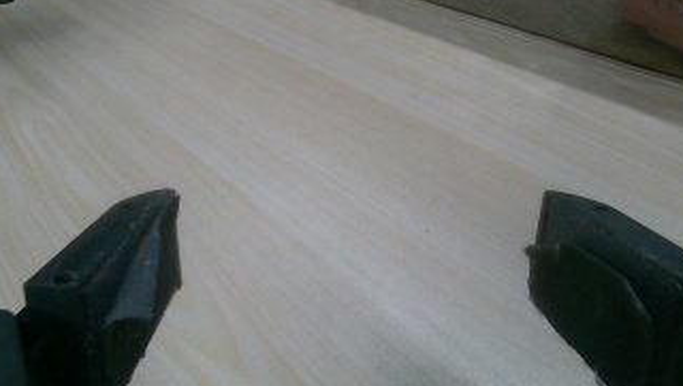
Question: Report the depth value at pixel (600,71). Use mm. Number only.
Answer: 220

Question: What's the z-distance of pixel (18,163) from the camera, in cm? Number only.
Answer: 23.6

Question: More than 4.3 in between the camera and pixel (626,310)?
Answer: no

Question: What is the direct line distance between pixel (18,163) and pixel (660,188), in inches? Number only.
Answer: 11.7

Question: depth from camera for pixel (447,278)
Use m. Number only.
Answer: 0.166

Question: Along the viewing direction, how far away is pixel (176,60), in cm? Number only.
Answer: 27.6

